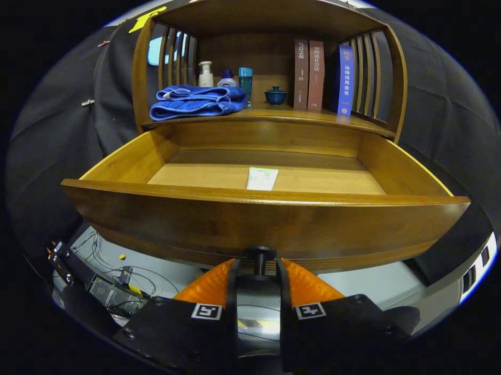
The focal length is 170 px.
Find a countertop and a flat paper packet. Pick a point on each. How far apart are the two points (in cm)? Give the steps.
Countertop: at (288, 117), depth ≈ 27.4 cm
Flat paper packet: at (262, 178), depth ≈ 30.8 cm
Gap in the image plane ≈ 12.9 cm
Depth gap = 30.8 - 27.4 = 3.4 cm
Straight-line distance = sqrt(gap in the image plane^2 + depth gap^2) = sqrt(12.9^2 + 3.4^2) = 13.3 cm
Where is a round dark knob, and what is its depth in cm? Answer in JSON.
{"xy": [260, 254], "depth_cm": 13.8}
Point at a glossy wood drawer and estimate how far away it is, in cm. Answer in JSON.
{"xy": [266, 220], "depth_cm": 12.1}
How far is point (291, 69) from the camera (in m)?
0.46
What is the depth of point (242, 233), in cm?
13.2
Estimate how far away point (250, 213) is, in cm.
11.8
